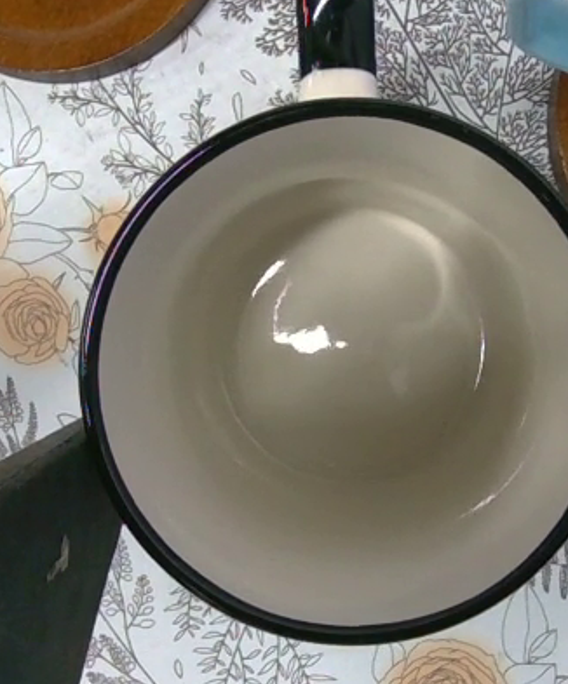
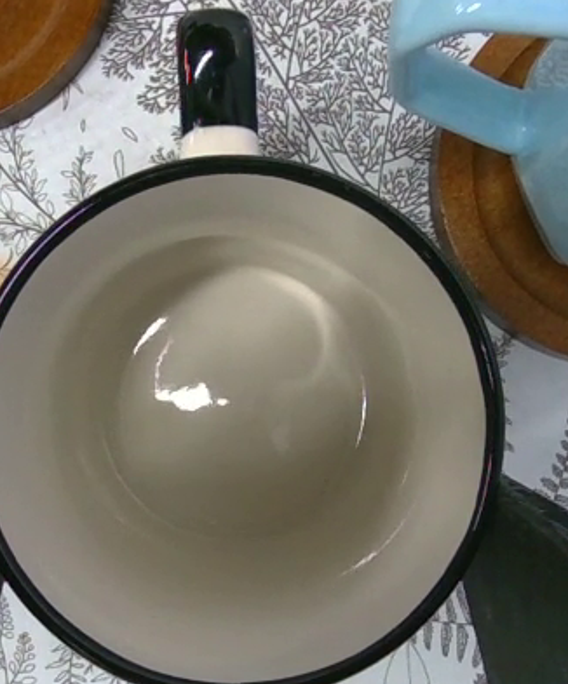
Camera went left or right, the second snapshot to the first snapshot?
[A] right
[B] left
[B] left
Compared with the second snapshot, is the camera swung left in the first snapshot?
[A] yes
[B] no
[A] yes
